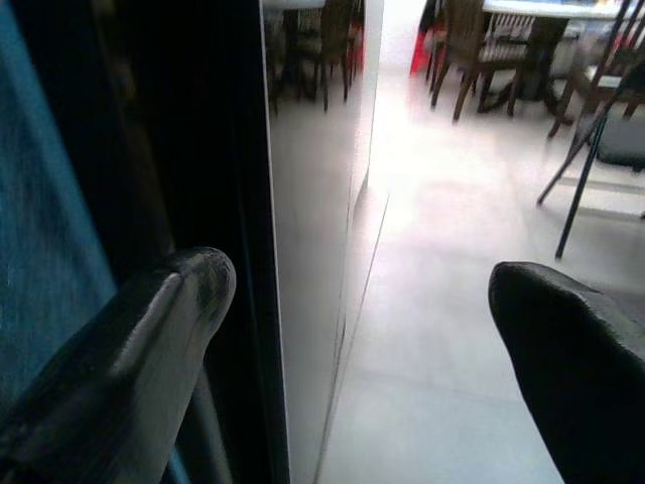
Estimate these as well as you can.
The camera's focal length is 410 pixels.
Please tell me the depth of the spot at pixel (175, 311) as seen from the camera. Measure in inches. It's 2.9 in away.
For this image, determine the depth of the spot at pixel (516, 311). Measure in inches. Somewhere near 3.7 in.
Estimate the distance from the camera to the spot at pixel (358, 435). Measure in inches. Close to 35.4 in.
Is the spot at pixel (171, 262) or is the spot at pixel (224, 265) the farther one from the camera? I'd go with the spot at pixel (224, 265).
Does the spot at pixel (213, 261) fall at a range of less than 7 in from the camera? Yes
